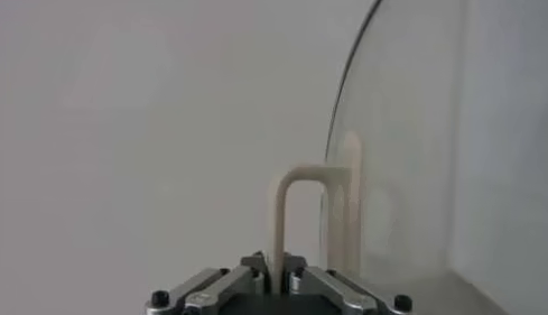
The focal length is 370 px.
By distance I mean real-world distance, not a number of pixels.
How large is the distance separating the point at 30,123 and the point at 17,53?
101 mm

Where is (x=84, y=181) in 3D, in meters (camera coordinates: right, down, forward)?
(-0.268, 0.033, 0.506)

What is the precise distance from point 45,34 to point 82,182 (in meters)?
0.213

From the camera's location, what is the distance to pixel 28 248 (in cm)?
50.6

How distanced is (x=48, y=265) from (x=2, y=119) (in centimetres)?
21.7

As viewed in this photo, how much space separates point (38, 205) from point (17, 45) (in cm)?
22.8

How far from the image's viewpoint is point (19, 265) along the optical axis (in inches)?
19.95

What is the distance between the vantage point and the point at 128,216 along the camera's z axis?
506 millimetres

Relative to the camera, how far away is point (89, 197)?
506mm

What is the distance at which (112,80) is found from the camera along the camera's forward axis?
1.648 feet

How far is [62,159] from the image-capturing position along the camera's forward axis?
1.656 ft

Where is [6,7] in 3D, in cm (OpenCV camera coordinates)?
(-37.8, -21.2, 50.5)

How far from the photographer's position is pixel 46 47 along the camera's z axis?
50.2 cm

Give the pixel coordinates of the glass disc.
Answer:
(401, 129)

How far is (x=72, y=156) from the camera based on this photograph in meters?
0.505
